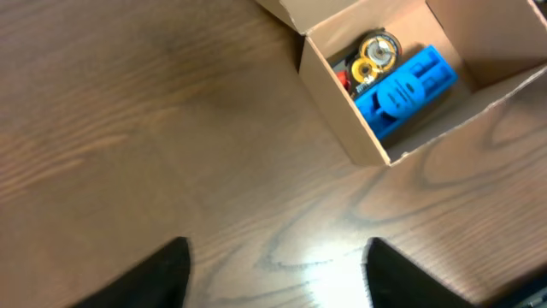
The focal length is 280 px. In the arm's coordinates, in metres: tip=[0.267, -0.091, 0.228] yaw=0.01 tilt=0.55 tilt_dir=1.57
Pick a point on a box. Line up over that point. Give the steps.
Box: at (487, 33)
Going straight down, the gripper lands at: (273, 201)
Error right in the image ≈ 0.227 m
Error up in the image ≈ 0.182 m
Image right, in the arm's axes = (cos(yaw), sin(yaw)) = (cos(0.01), sin(0.01)) = (1.000, 0.010)
Image up, in the arm's axes = (-sin(yaw), cos(yaw)) = (-0.010, 1.000)
Move = error right × image right + error up × image up = 0.227 × (1.000, 0.010) + 0.182 × (-0.010, 1.000) = (0.225, 0.184) m
Goal = tip + move = (0.267, -0.091) + (0.225, 0.184) = (0.492, 0.093) m
Length of the move = √(0.225² + 0.184²) = 0.291 m
Lined up to begin with (within 0.02 m)? 0.291 ≥ 0.02, so no
